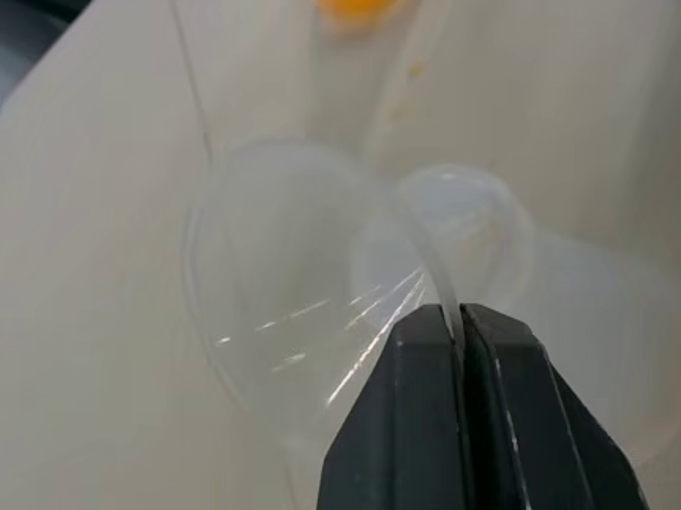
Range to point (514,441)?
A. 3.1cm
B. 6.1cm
B. 6.1cm
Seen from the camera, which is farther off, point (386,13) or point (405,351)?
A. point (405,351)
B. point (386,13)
B. point (386,13)
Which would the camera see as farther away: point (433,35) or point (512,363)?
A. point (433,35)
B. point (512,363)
A. point (433,35)
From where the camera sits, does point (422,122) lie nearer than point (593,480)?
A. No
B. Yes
A. No
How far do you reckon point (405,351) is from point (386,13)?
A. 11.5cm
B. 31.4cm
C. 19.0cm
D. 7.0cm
B. 31.4cm
